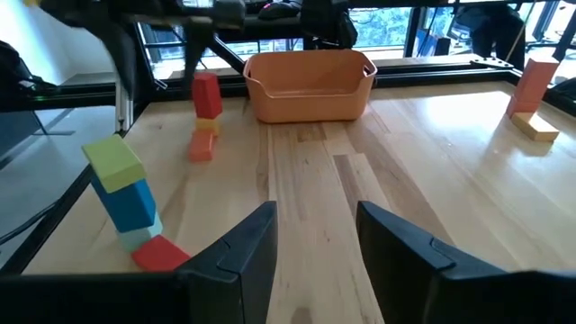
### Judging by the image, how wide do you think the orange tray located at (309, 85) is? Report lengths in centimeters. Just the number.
19

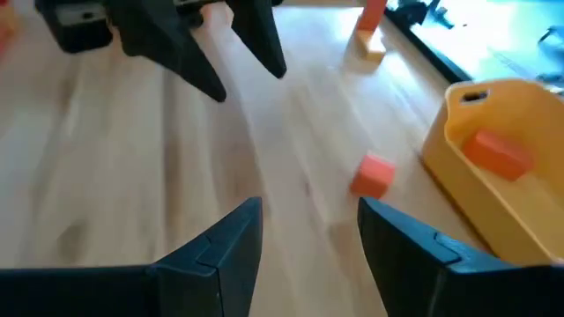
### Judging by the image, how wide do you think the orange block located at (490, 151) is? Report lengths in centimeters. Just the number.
4

